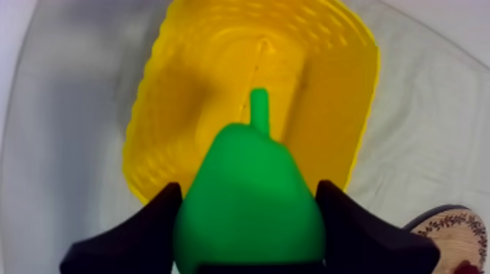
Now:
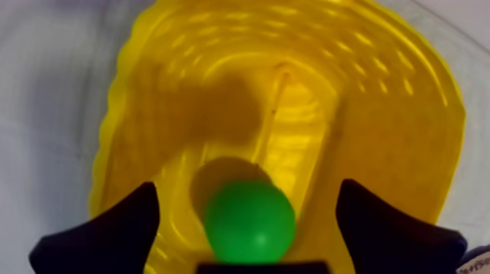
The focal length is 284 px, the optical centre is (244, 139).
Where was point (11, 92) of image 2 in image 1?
[64, 55]
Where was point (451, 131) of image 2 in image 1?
[371, 62]
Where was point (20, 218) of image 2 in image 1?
[56, 155]
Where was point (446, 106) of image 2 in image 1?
[366, 46]
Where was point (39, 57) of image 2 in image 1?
[89, 31]
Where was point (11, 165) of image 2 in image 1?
[56, 110]
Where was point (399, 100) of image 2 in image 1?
[339, 51]
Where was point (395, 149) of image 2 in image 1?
[340, 85]
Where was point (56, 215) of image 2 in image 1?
[90, 148]
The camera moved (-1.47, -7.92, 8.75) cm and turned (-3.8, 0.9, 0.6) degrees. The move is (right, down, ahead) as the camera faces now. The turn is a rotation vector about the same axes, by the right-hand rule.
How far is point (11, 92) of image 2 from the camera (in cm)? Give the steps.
Same point in image 1: (64, 55)
Lens distortion: too large to triangulate
Estimated depth: about 19.7 cm
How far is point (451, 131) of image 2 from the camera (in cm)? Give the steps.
Same point in image 1: (371, 62)
Lens distortion: too large to triangulate
Estimated depth: about 13.4 cm
